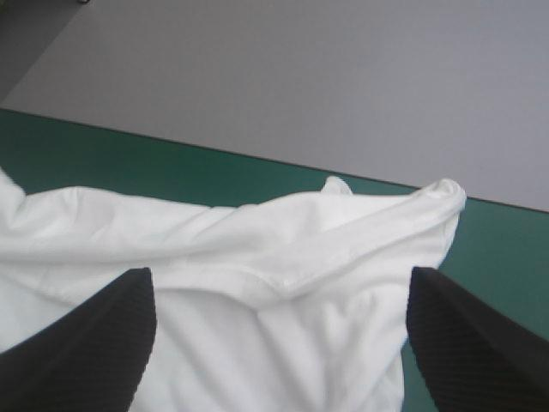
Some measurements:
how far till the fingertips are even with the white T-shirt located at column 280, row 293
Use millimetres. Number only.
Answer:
165
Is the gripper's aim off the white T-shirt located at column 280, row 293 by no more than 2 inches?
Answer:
No.
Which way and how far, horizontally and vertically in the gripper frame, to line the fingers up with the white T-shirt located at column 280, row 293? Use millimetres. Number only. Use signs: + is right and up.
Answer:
4, -115
